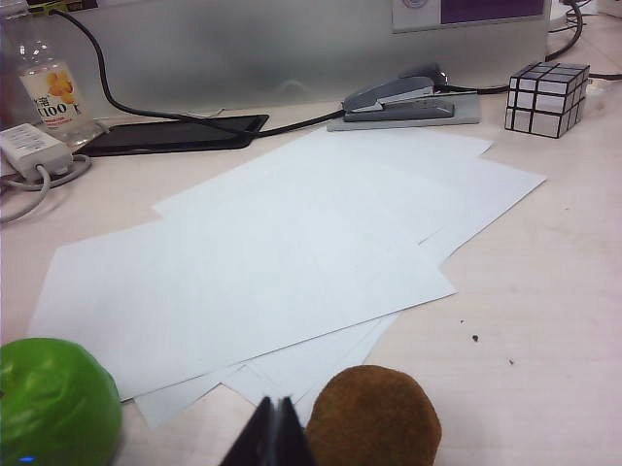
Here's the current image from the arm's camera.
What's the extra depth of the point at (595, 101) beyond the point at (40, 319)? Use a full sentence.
From the camera, the point at (595, 101) is more distant than the point at (40, 319) by 17 cm.

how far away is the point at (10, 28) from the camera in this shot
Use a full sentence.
The point at (10, 28) appears at a camera distance of 58 cm.

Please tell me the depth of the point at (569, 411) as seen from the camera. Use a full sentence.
The distance from the camera to the point at (569, 411) is 22 cm.

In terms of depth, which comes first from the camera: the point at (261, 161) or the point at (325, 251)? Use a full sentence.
Between the point at (261, 161) and the point at (325, 251), the one more in the foreground is the point at (325, 251).

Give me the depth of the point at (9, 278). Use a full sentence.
The point at (9, 278) has a depth from the camera of 39 cm.

